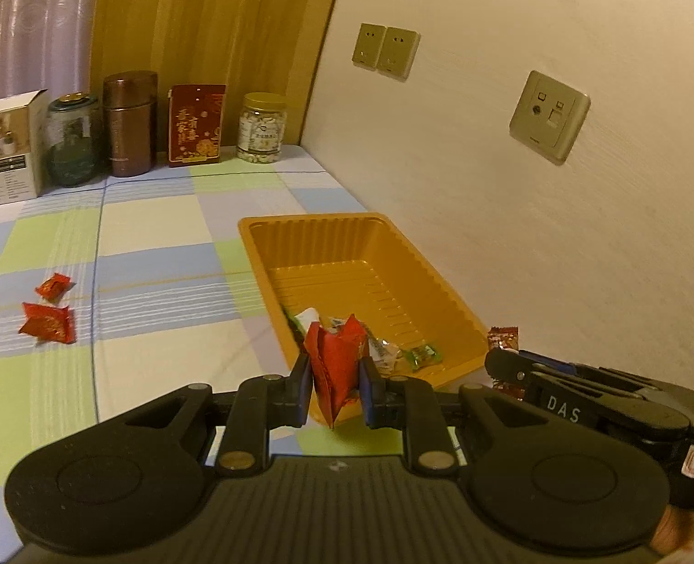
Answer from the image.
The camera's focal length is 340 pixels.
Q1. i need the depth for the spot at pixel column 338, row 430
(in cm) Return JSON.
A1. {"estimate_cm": 29.2}

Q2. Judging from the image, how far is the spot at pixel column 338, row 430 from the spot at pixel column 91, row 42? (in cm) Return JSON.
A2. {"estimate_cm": 76.3}

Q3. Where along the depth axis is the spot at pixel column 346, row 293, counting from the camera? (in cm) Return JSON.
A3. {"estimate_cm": 44.0}

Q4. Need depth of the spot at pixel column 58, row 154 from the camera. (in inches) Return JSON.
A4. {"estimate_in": 16.3}

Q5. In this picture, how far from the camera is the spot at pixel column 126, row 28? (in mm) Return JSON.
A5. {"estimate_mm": 405}

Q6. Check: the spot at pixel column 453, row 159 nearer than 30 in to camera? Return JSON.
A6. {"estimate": true}

